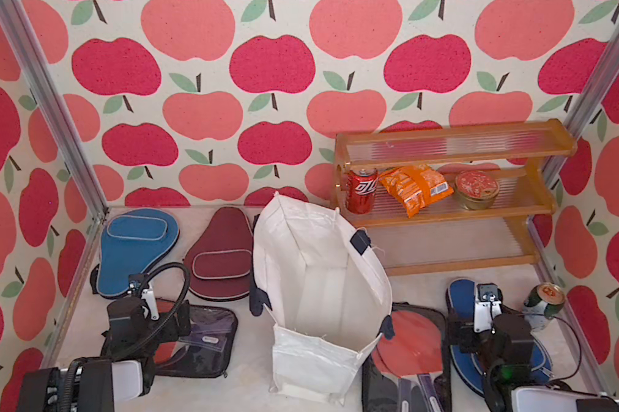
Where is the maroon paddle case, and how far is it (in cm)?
(220, 256), 106.7 cm
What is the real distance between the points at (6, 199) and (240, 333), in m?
0.538
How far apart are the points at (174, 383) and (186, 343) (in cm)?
8.4
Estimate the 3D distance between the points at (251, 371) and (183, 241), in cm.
40.6
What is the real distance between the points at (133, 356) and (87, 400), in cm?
27.4
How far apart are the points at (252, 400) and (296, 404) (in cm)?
8.9
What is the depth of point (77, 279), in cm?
115.0
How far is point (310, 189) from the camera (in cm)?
123.6
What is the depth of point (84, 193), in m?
1.193
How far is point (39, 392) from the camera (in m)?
0.488
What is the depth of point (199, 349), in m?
0.939
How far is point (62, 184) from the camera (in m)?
1.101
